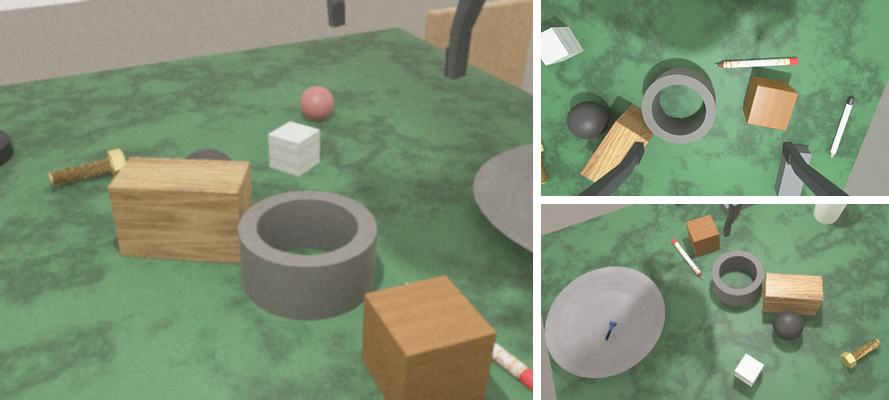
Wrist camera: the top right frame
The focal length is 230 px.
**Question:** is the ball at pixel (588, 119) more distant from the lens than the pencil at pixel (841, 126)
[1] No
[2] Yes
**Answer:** 1

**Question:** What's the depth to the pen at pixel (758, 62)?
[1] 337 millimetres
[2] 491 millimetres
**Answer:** 1

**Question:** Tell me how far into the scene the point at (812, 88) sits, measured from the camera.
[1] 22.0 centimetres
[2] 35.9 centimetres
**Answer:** 2

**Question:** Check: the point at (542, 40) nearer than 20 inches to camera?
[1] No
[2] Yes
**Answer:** 2

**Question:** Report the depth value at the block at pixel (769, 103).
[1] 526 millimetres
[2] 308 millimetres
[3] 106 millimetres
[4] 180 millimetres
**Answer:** 2

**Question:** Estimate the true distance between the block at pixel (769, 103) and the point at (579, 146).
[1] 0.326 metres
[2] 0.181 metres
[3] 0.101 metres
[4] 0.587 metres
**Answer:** 1

